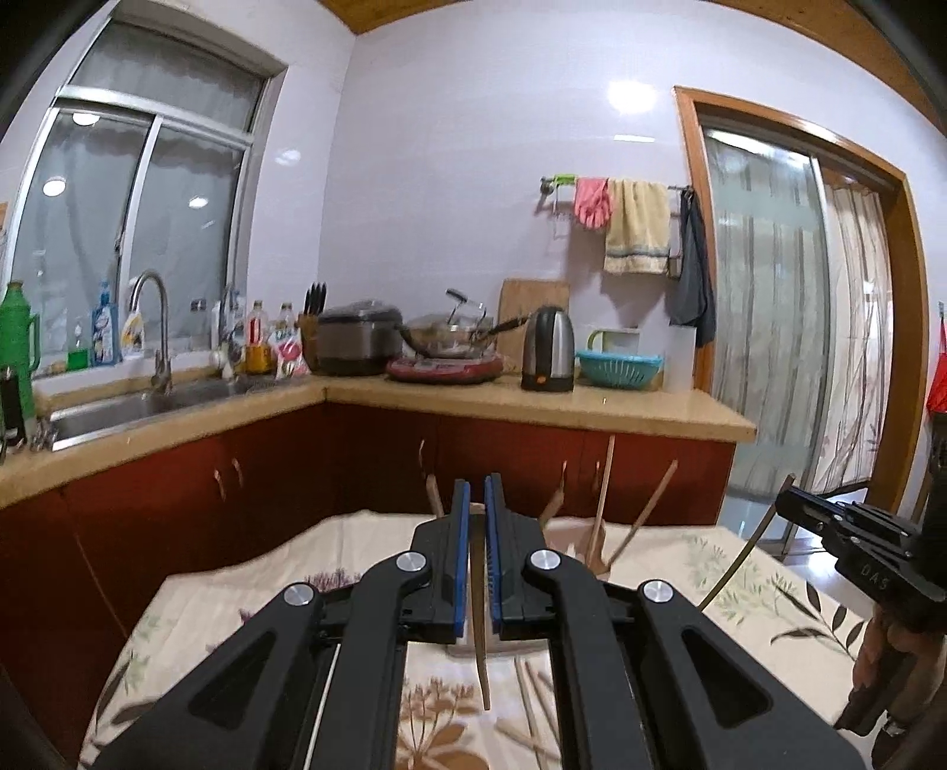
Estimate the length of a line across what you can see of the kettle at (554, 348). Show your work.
Physical size ≈ 13.9 cm
Edge pixels: (523, 347), (574, 349)
Size in the image = √((574 − 523)² + (349 − 347)²) = 51 px
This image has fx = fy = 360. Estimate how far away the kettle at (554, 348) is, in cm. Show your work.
Depth = focal length × physical size ÷ size in the image = 360 × 13.9 ÷ 51 = 98.1 cm
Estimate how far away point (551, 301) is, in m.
1.277
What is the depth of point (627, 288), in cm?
120.9
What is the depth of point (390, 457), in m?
0.969
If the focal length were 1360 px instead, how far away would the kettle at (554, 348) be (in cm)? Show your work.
Depth = focal length × physical size ÷ size in the image = 1360 × 13.9 ÷ 51 = 370.7 cm
